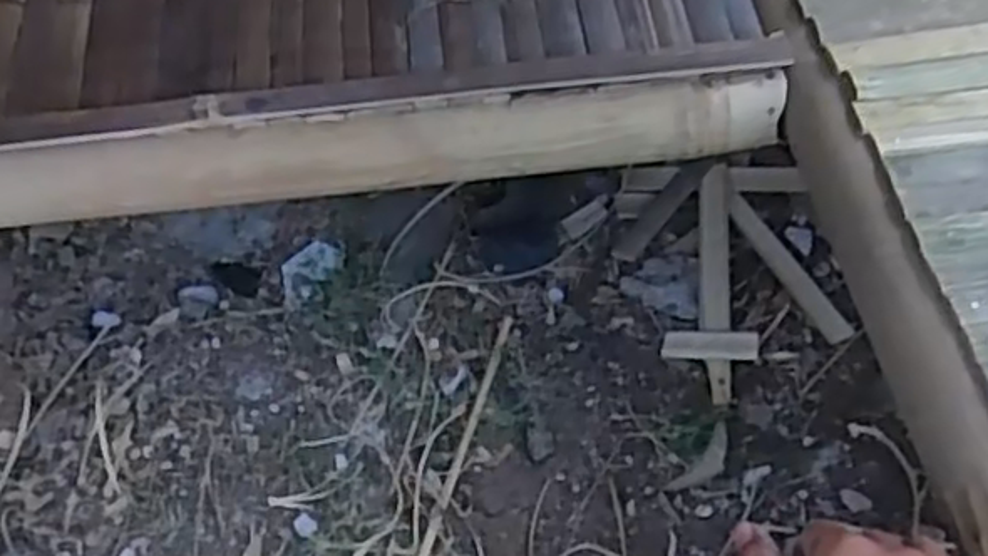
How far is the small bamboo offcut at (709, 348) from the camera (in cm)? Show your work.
Edges: (661, 345), (759, 346)
Real size ≈ 7.9 cm
Size in pixels = √((759 − 661)² + (346 − 345)²) = 98 px
Focal length ≈ 1040 px
Distance = focal length × real size / size in pixels = 1040 × 7.9 / 98 = 83.8 cm
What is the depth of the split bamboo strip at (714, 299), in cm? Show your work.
Edges: (714, 165), (714, 405)
Real size ≈ 20.3 cm
Size in pixels = 405 − 165 = 240 px
Distance = focal length × real size / size in pixels = 1040 × 20.3 / 240 = 88.0 cm
